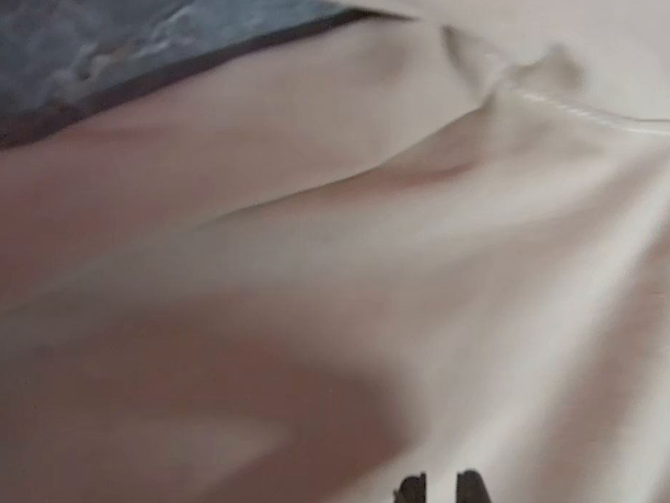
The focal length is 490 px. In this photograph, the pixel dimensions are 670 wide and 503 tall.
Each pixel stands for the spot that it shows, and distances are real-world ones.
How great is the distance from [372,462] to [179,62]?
0.274ft

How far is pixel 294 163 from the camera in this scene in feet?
0.324

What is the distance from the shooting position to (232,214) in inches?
3.90

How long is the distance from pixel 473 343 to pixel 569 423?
1.20 inches

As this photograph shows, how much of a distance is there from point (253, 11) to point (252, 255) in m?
0.046

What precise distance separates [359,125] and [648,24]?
75 mm

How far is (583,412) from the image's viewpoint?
0.106 meters

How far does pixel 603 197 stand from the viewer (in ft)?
0.344

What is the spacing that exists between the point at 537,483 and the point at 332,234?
0.070 metres

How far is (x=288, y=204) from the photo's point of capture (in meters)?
0.101

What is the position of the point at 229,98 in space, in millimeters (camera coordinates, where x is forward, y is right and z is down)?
(101, -20, -28)

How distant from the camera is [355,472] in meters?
0.101

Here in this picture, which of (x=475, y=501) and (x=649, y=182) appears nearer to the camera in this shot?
(x=475, y=501)

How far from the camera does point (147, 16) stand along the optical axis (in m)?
0.102

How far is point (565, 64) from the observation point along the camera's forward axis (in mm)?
100

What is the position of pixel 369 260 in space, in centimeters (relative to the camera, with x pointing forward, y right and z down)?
(10.2, 0.8, 0.2)

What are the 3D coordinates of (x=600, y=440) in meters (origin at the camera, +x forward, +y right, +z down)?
(0.106, 0.062, 0.042)

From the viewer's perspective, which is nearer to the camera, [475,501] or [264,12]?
[475,501]

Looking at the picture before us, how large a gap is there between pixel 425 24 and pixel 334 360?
0.068 meters

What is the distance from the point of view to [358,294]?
0.102 metres
